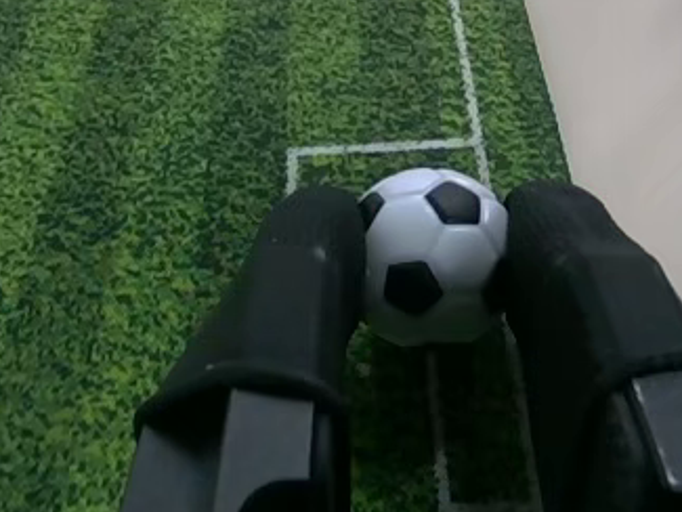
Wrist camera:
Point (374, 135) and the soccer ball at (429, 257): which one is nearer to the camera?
the soccer ball at (429, 257)

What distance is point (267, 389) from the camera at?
6.5 centimetres

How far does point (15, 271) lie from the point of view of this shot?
12.8 centimetres

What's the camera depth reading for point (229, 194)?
13.2 centimetres

